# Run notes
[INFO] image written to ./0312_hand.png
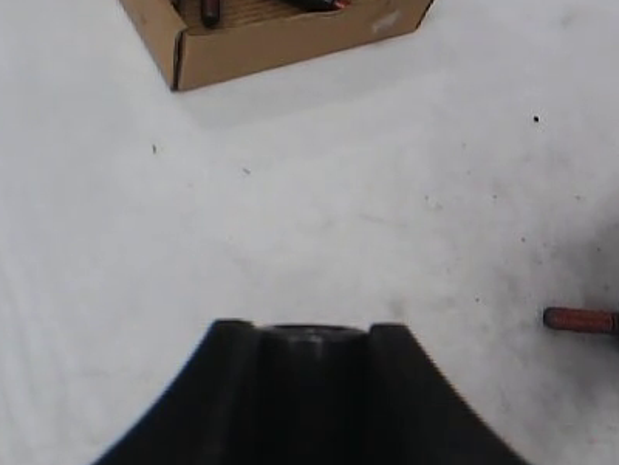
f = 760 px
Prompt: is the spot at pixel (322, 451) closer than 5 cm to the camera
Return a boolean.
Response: False

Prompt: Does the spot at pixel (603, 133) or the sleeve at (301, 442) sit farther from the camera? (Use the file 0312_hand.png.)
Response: The spot at pixel (603, 133)

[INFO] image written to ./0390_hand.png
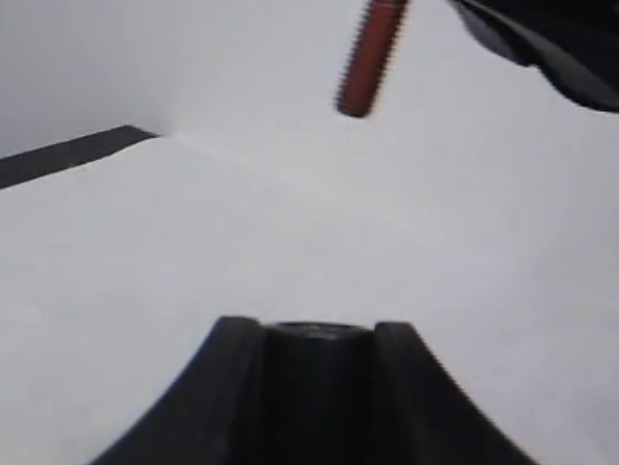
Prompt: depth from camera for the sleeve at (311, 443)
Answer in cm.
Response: 11.0 cm

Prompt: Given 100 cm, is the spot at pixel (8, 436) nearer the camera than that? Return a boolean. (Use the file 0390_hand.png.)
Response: True

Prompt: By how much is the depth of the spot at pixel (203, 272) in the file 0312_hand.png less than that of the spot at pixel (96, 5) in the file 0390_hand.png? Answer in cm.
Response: 57.5 cm

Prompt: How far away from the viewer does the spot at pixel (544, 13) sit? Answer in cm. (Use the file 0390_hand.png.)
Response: 17.2 cm

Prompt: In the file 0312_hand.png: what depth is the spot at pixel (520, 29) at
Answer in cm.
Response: 44.1 cm

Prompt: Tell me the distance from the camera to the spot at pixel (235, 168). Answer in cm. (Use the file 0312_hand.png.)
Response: 34.3 cm

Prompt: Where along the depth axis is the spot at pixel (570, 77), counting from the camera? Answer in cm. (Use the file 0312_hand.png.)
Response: 42.9 cm

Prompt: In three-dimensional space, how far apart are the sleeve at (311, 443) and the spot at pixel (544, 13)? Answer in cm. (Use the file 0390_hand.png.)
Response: 11.4 cm

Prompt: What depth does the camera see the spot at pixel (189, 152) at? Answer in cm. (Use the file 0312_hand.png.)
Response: 34.2 cm

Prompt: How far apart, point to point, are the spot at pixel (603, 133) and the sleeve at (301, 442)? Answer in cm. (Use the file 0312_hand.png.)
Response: 35.0 cm

